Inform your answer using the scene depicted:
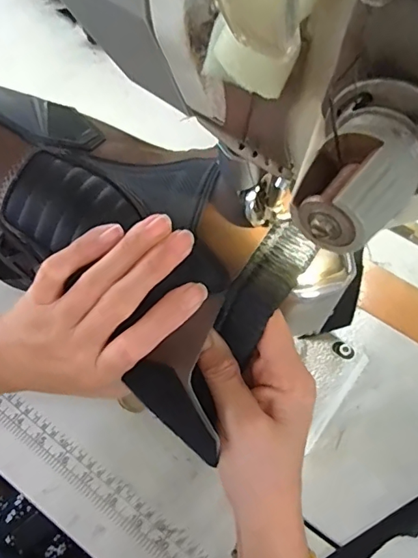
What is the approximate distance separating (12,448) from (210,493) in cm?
16.5

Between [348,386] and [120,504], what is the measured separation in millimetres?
210

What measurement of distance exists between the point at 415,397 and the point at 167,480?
0.215 meters

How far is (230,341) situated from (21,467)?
0.225 metres

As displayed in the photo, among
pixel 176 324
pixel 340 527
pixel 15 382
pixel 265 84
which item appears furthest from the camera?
pixel 340 527

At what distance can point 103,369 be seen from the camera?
0.780 feet

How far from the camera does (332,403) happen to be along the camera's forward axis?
395 millimetres

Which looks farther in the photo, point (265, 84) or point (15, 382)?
point (15, 382)

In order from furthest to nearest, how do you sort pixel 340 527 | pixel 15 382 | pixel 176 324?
pixel 340 527, pixel 15 382, pixel 176 324

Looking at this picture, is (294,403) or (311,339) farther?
(311,339)

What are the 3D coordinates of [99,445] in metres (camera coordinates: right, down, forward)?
(-0.091, 0.137, 0.369)

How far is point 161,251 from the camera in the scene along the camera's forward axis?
0.230m

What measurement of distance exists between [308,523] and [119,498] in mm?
149

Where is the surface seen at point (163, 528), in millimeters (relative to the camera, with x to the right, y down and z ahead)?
(-35, 191, 339)

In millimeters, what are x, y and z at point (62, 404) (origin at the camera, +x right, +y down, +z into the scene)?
(-127, 108, 388)

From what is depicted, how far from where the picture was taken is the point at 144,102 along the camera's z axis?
65.4 centimetres

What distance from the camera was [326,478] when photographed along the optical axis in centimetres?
37.3

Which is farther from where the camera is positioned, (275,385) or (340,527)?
(340,527)

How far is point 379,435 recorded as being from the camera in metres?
0.389

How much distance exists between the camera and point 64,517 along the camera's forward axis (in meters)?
0.336

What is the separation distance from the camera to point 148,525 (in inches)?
13.36

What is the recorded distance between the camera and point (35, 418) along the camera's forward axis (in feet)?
1.236

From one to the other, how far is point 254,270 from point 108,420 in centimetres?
21.7
